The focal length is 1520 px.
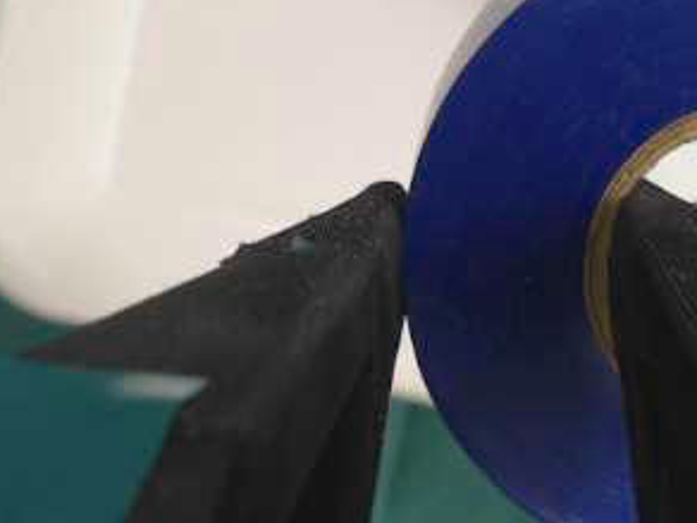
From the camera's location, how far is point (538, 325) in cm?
15.3

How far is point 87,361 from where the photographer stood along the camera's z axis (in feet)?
0.34

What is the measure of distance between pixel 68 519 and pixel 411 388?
0.28 meters

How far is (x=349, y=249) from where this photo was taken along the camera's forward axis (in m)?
0.14

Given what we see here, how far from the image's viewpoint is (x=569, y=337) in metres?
0.15

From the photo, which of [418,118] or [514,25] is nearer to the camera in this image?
[514,25]

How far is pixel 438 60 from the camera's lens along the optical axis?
1.266 feet

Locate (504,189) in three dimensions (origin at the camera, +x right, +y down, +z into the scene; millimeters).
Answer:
(15, -7, 148)

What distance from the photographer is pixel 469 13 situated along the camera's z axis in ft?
1.26

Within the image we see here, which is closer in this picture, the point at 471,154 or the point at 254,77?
the point at 471,154

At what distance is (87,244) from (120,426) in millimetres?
301

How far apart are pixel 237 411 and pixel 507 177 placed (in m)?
0.06

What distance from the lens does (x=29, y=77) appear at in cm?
36.9

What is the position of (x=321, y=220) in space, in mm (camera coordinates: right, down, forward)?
(-3, -4, 149)

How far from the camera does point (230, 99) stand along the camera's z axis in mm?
393

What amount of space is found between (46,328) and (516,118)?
28.2 centimetres

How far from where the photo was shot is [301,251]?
0.14 m

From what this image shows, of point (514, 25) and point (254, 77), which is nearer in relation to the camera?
point (514, 25)

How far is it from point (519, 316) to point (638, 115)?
0.02 m

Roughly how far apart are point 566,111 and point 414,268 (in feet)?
0.07

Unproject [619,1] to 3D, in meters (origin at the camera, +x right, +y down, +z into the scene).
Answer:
(0.025, -0.024, 0.139)
